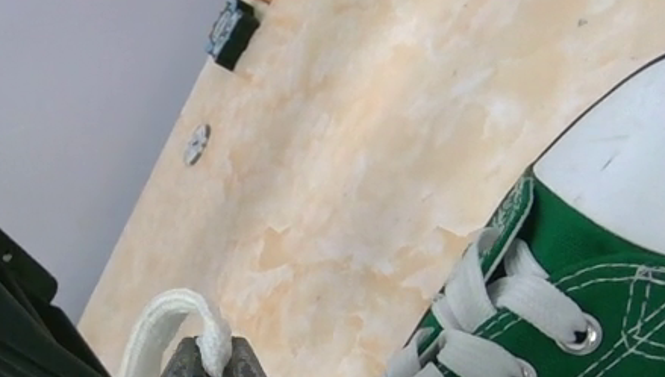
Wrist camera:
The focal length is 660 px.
The range from the camera to the surface at (x=31, y=246) is 702 millimeters.
Between the surface at (x=37, y=129) and the surface at (x=512, y=373), the distance is 638 millimeters.
In this image, the depth of the surface at (x=384, y=37) is roughly 388 millimeters.
The surface at (x=599, y=318) appears at a camera distance of 152 millimeters.
Relative to the camera, the surface at (x=291, y=103) sits at a depth of 455 millimeters.
The distance between the lens and the surface at (x=359, y=55) is 402 millimeters.
